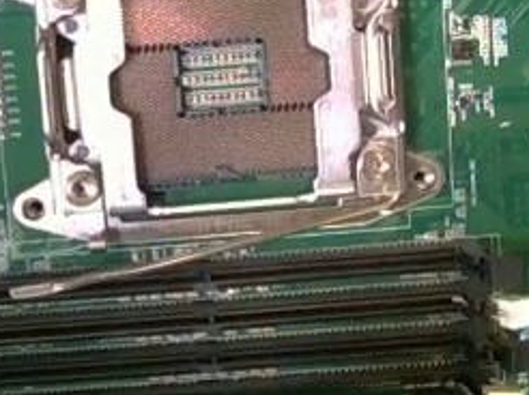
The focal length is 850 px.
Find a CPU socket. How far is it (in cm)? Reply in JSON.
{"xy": [220, 48], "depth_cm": 20.0}
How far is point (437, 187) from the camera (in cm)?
20.3
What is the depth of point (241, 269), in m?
0.204
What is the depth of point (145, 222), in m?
0.205
